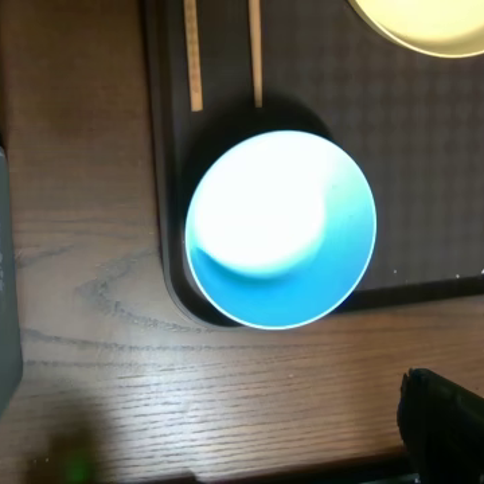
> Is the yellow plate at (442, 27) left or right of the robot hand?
I'm going with right.
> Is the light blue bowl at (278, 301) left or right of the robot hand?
I'm going with right.
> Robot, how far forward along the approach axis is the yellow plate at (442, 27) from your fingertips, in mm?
I'd say 266 millimetres.
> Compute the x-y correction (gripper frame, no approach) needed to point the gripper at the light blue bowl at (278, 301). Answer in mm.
Move the gripper 63 millimetres right and 89 millimetres down.
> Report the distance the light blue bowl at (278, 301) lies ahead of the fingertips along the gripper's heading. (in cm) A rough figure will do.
Approx. 17 centimetres.
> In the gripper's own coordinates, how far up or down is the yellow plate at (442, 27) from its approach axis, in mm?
For the arm to point straight at the yellow plate at (442, 27), its up/down shift in the gripper's frame is 75 millimetres up.
